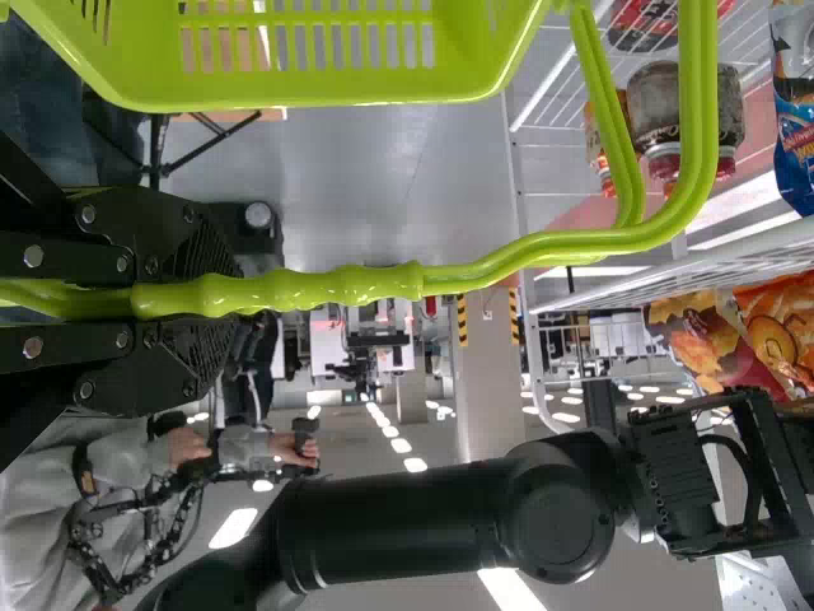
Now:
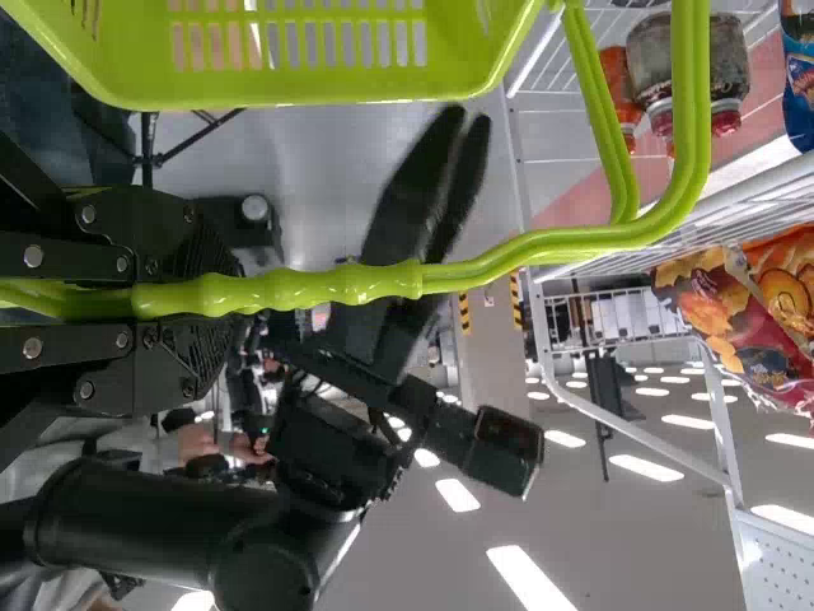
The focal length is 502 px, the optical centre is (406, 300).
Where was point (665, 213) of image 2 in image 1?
moved
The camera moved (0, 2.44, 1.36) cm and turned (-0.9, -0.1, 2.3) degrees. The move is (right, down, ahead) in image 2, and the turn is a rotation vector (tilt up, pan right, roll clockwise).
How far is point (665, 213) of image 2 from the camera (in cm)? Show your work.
Same point in image 1: it moved, so can't triangulate
Depth ~ 14.8 cm
